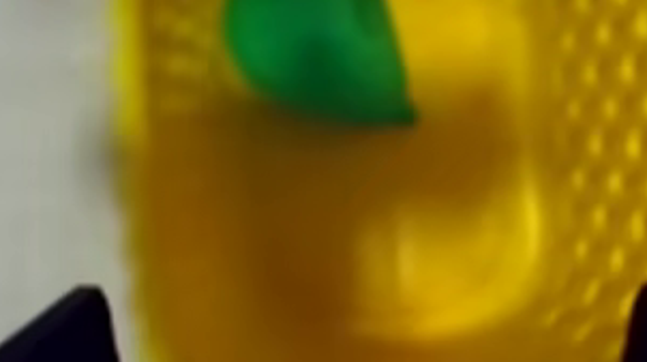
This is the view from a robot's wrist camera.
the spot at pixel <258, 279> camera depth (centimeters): 31.4
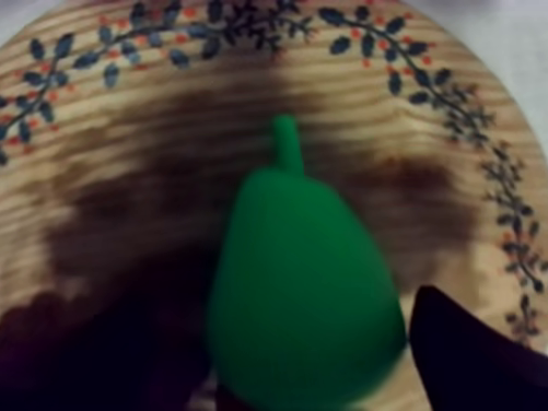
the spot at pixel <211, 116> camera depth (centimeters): 13.4
